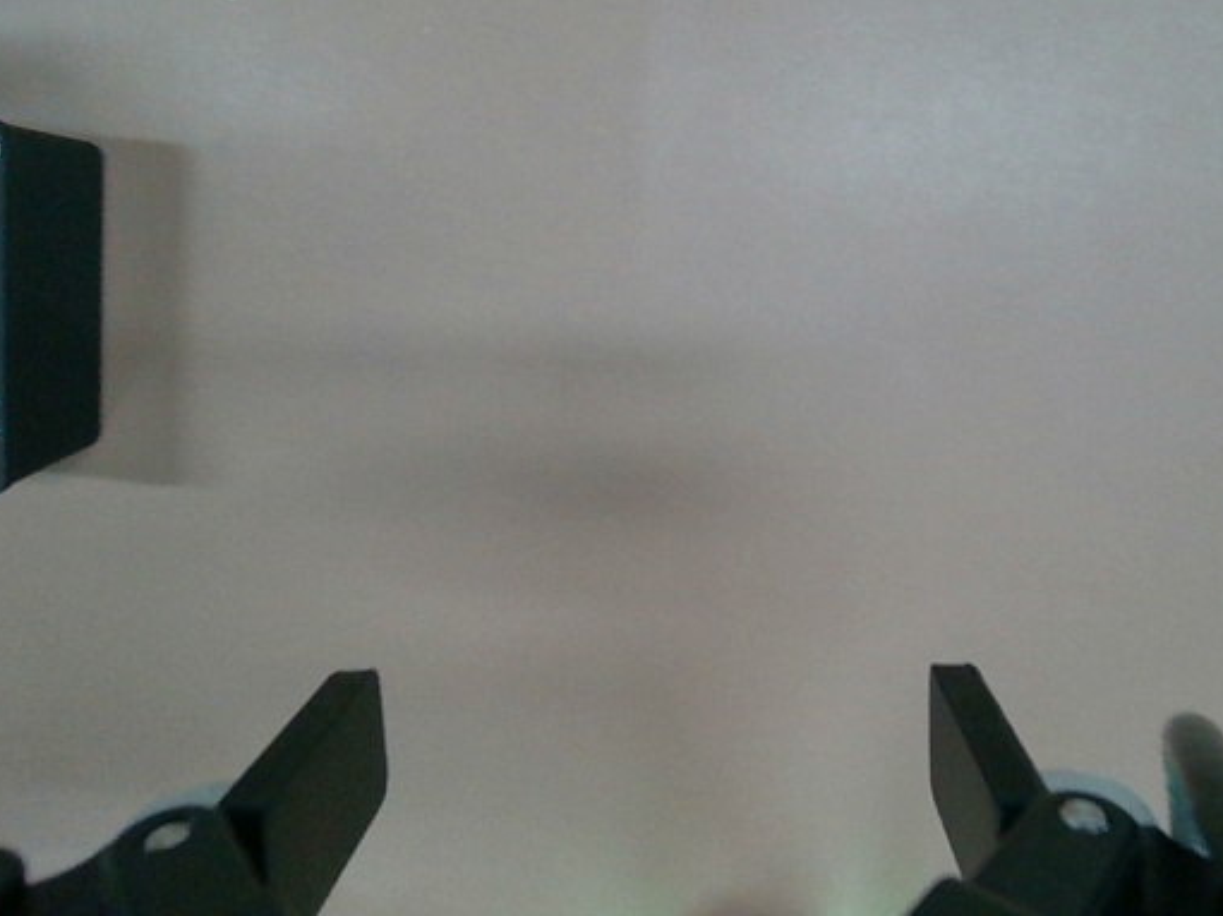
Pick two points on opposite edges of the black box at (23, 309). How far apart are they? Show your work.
True size ≈ 22.4 cm
Endpoints: (23, 130), (23, 475)
Size in the image = 475 − 130 = 345 px
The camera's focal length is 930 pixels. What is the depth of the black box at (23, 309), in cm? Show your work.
Depth = focal length × true size ÷ size in the image = 930 × 22.4 ÷ 345 = 60.4 cm
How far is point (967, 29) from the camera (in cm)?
61.1
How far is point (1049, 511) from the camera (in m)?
0.654
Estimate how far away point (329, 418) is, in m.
0.679
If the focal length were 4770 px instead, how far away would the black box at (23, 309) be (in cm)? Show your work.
Depth = focal length × true size ÷ size in the image = 4770 × 22.4 ÷ 345 = 309.7 cm
